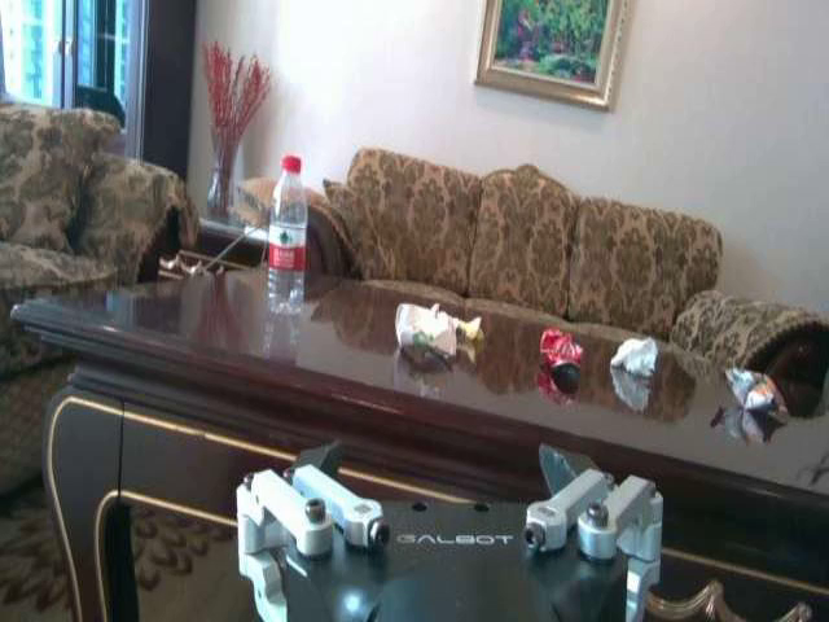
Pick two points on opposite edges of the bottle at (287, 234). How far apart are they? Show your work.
True size ~ 6.0 cm
Endpoints: (270, 233), (305, 235)
Size in the image = sqrt((305 - 270)**2 + (235 - 233)**2) = 35 px
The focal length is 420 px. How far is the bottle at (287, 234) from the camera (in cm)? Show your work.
Distance from the camera = focal length * true size / size in the image = 420 * 6.0 / 35 = 72.0 cm
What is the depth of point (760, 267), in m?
2.46
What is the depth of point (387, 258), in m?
2.03
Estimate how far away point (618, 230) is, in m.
2.21
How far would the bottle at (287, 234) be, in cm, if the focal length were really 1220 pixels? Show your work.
Distance from the camera = focal length * true size / size in the image = 1220 * 6.0 / 35 = 209.1 cm
